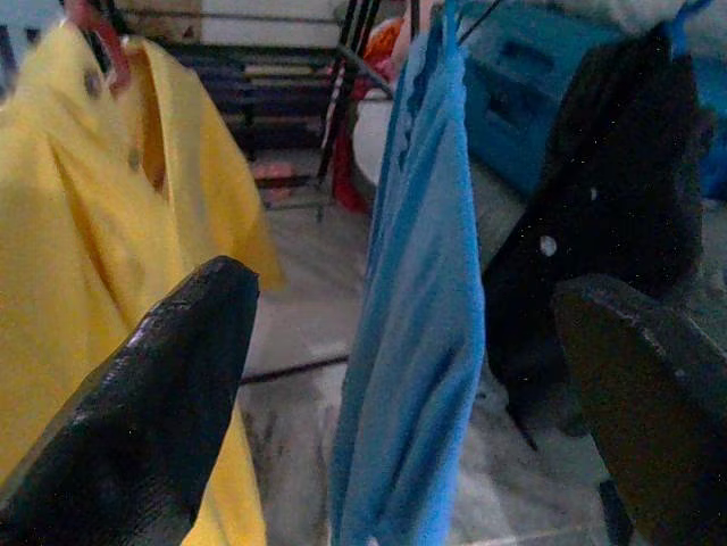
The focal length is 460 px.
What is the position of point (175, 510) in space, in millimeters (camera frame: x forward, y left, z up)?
(67, 28, -36)

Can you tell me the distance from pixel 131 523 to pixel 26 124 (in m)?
0.20

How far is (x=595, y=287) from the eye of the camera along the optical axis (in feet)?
0.30

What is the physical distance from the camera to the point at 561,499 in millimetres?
830

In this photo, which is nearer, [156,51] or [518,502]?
[156,51]

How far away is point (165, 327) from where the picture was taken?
0.07 m

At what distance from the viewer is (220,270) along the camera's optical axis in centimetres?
8.9

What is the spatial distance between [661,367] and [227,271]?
75mm

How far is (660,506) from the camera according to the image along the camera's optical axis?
72 millimetres

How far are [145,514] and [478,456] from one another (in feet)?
2.96

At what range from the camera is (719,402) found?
0.06m

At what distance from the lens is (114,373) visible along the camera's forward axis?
0.06 metres

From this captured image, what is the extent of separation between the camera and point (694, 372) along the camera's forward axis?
6.4cm

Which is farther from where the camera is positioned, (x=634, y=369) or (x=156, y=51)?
(x=156, y=51)

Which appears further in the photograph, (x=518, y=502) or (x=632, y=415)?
(x=518, y=502)

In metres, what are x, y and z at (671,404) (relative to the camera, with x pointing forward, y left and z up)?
(0.069, -0.046, -0.021)

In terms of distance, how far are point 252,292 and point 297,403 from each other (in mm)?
853

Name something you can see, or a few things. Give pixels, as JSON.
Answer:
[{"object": "pink hanger", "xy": [117, 67]}]
